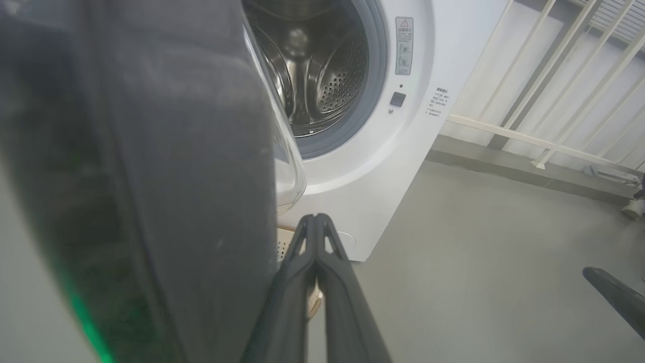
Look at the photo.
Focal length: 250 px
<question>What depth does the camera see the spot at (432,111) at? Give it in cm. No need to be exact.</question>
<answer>approximately 42cm</answer>
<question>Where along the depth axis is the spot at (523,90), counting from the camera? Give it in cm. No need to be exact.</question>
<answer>approximately 118cm</answer>
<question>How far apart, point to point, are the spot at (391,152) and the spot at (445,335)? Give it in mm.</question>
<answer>approximately 466mm</answer>
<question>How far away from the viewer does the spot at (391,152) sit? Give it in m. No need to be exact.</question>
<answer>approximately 0.47m</answer>
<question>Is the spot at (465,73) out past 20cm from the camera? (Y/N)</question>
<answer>Y</answer>
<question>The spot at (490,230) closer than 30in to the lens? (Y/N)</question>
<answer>N</answer>
